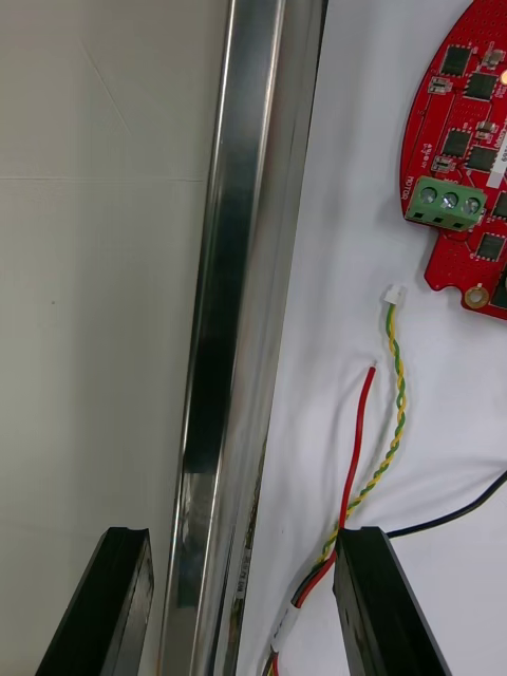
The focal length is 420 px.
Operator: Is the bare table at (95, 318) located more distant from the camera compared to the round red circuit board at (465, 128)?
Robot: Yes.
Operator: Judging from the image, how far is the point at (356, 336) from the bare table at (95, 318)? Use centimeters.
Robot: 8.2 centimeters or so.
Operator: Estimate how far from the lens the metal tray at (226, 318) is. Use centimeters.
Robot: Somewhere near 9.6 centimeters.
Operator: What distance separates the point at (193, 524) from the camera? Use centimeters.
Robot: It's about 11.4 centimeters away.
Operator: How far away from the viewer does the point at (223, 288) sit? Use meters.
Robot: I'd say 0.094 meters.
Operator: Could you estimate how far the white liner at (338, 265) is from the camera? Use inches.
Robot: I'd say 4.7 inches.
